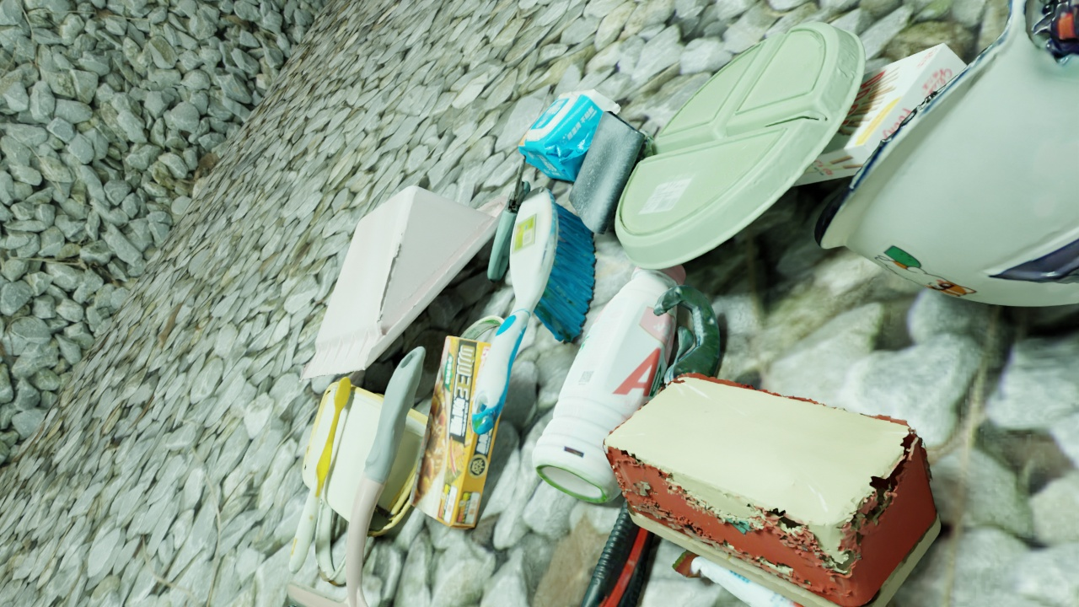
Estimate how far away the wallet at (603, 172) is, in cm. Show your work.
Edges: (629, 124), (585, 225)
Actual size across the view ≈ 10.5 cm
Size in pixels = sqrt((629 - 585)^2 + (225 - 124)^2) = 110 px
Focal length ≈ 770 px
Distance = focal length * actual size / size in pixels = 770 * 10.5 / 110 = 73.5 cm
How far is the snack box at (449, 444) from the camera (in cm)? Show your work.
Edges: (480, 341), (445, 525)
Actual size across the view ≈ 16.2 cm
Size in pixels = sqrt((480 - 445)^2 + (525 - 341)^2) = 187 px
Distance = focal length * actual size / size in pixels = 770 * 16.2 / 187 = 66.7 cm
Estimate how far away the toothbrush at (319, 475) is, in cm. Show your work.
Edges: (341, 377), (293, 573)
Actual size across the view ≈ 19.5 cm
Size in pixels = sqrt((341 - 293)^2 + (573 - 377)^2) = 202 px
Distance = focal length * actual size / size in pixels = 770 * 19.5 / 202 = 74.3 cm
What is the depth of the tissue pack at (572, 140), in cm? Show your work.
Edges: (594, 89), (541, 171)
Actual size across the view ≈ 10.6 cm
Size in pixels = sqrt((594 - 541)^2 + (171 - 89)^2) = 98 px
Distance = focal length * actual size / size in pixels = 770 * 10.6 / 98 = 83.3 cm
